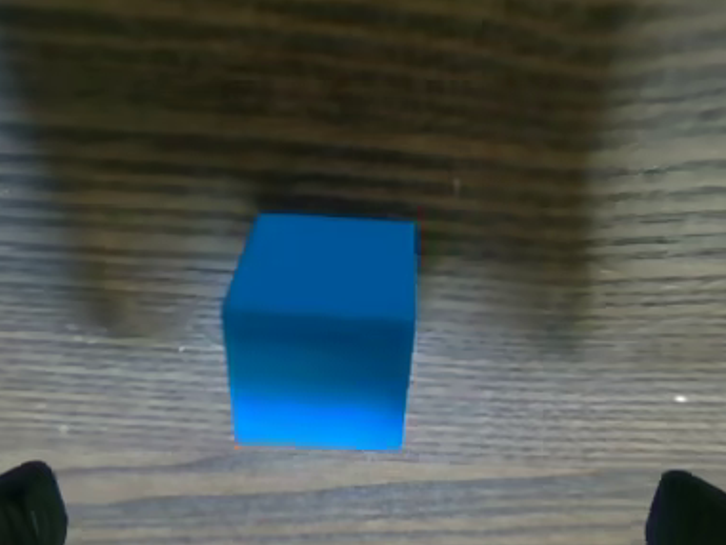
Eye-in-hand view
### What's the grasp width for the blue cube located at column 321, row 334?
2.5 centimeters.

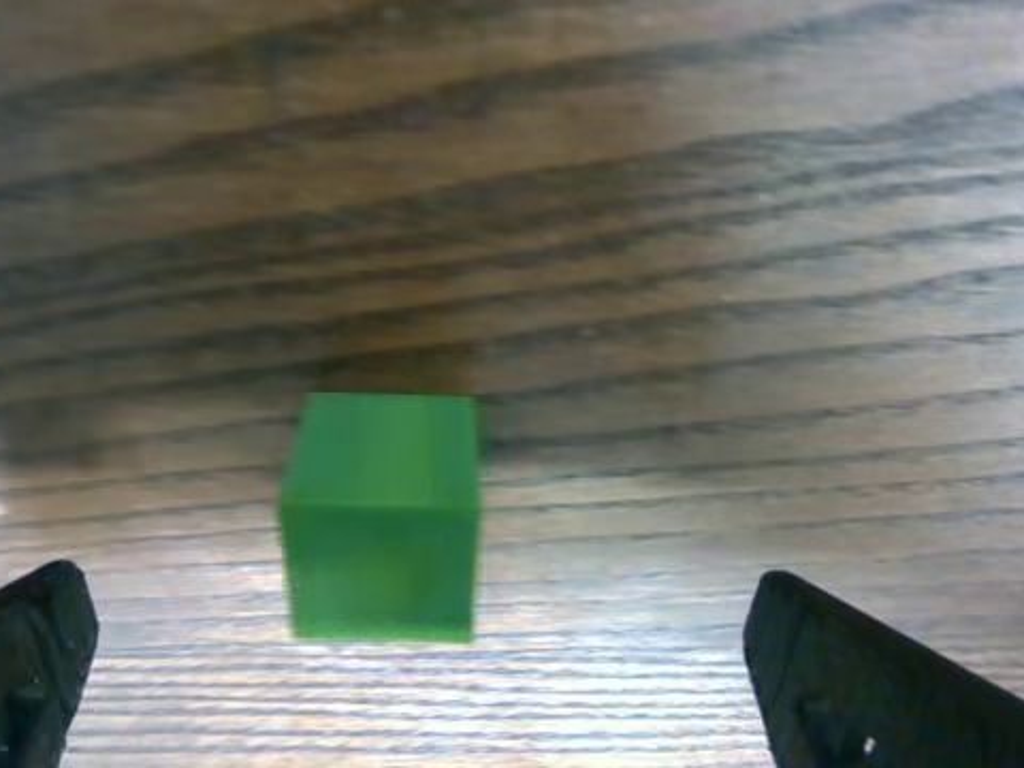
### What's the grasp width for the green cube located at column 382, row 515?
2.5 centimeters.

